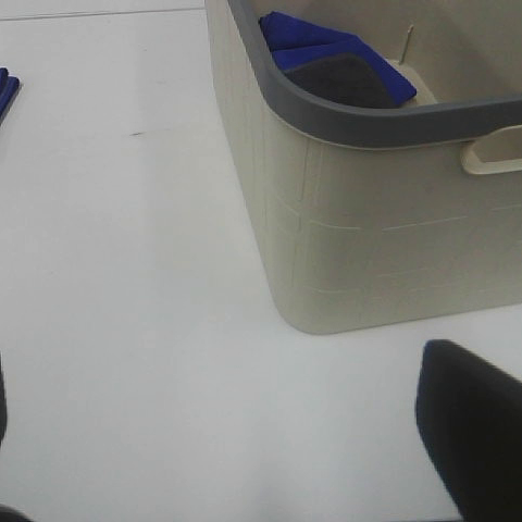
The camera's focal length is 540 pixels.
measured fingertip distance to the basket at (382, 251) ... 21.9 centimeters
